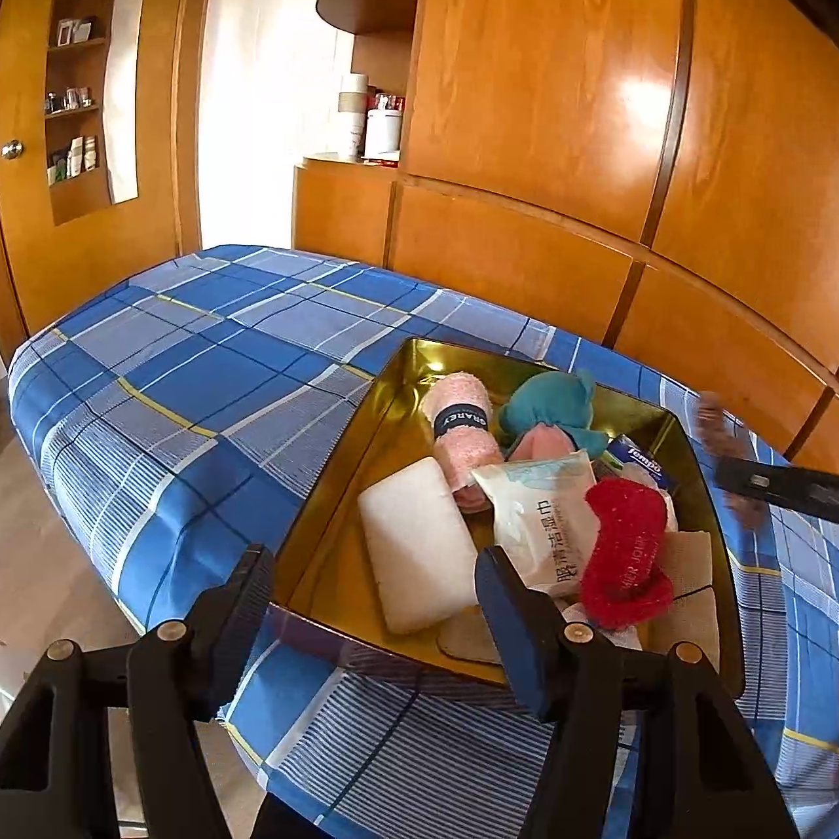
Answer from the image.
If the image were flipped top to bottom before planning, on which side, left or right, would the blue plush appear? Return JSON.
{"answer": "right"}
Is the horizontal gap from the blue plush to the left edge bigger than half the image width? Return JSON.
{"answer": "yes"}
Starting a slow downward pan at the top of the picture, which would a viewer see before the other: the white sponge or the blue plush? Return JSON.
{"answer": "the blue plush"}
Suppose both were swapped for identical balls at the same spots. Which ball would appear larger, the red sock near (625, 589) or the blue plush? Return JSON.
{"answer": "the red sock"}
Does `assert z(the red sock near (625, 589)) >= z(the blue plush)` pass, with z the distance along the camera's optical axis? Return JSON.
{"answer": "no"}
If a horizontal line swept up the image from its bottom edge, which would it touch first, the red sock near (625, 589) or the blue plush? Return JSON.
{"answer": "the red sock"}
